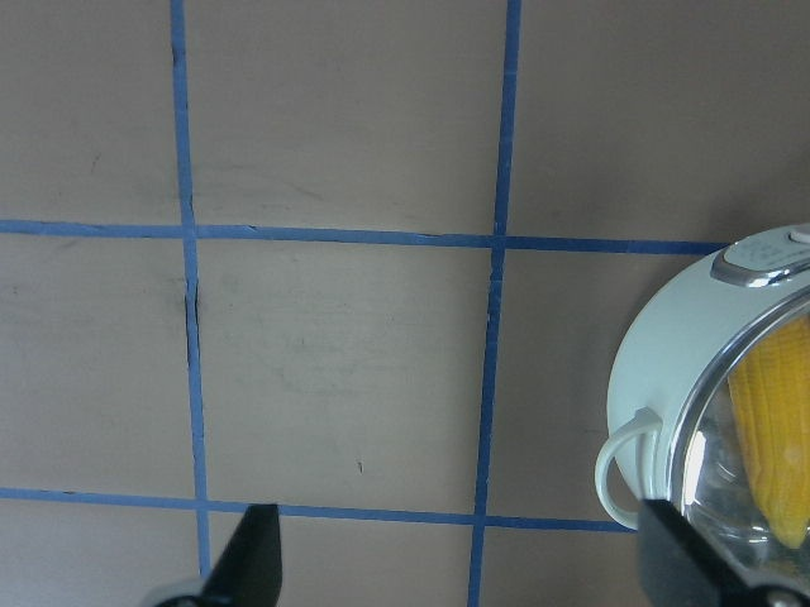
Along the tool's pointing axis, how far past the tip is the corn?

208 millimetres

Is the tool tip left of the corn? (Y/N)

Y

